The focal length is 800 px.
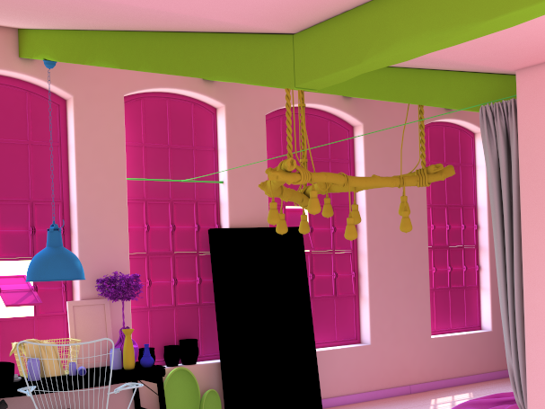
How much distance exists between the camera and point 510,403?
713cm

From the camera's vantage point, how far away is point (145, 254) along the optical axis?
339 inches

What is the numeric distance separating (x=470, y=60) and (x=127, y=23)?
2073 mm

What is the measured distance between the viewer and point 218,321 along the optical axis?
8.61 meters

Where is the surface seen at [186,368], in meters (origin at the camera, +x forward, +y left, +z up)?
(8.30, 0.91, -1.73)

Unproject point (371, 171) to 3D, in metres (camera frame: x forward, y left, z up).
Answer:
(10.28, -1.27, 0.42)

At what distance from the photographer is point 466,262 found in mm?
11474

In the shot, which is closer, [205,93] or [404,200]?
[404,200]

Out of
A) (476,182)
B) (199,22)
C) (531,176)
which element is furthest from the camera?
(476,182)

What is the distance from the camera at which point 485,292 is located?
11490 millimetres

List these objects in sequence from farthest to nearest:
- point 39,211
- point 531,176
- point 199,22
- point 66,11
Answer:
point 39,211, point 531,176, point 66,11, point 199,22

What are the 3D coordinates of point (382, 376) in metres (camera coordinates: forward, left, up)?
(10.12, -1.41, -2.21)

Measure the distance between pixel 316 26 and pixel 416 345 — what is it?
7.32 m

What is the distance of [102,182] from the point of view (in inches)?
323

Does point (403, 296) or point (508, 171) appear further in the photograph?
point (403, 296)

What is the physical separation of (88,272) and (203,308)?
152cm

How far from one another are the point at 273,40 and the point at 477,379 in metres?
8.14

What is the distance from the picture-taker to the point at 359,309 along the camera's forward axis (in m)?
10.3

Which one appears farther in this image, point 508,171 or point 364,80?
point 364,80

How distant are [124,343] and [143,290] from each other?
42.6 inches

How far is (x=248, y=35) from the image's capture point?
14.6ft

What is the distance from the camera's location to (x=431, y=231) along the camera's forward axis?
11117mm

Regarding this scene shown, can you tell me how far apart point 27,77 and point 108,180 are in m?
1.25
